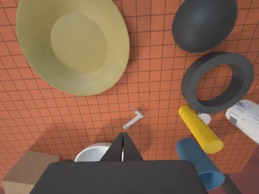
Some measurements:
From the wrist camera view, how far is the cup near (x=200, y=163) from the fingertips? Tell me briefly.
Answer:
It measures 0.166 meters.
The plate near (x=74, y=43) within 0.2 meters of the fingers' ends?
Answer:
yes
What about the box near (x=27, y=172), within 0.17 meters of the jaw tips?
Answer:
no
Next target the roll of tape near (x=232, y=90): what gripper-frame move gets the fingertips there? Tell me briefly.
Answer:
Estimate: 0.189 meters to the right, 0.031 meters up and 0.079 meters forward.
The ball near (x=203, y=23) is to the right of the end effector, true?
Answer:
yes
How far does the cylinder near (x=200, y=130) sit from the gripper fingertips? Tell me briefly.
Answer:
The gap is 0.116 meters.
